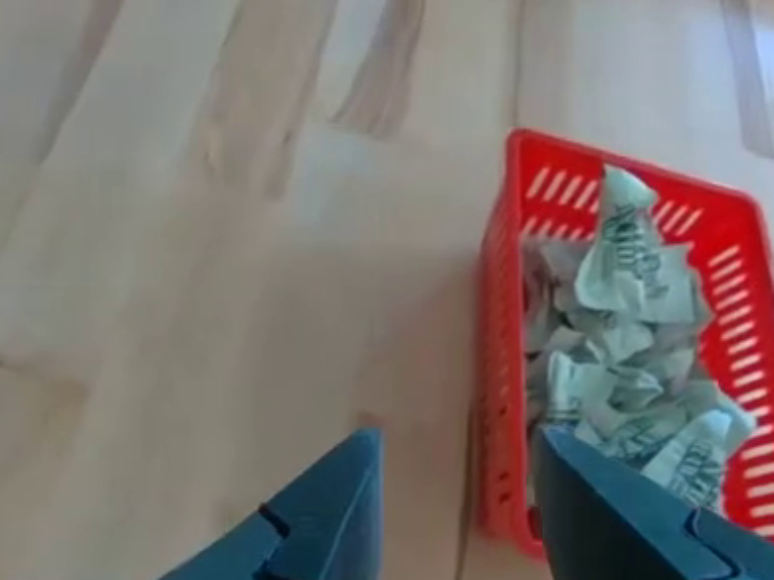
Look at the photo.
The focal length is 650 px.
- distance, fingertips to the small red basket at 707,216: 20.3 cm
